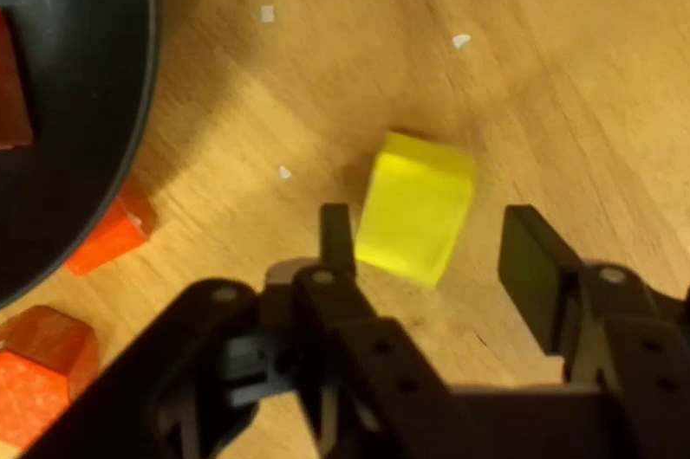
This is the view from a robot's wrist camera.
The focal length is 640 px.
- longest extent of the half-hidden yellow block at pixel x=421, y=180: 4 cm
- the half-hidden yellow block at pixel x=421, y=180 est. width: 3 cm
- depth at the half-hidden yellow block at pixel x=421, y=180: 17 cm
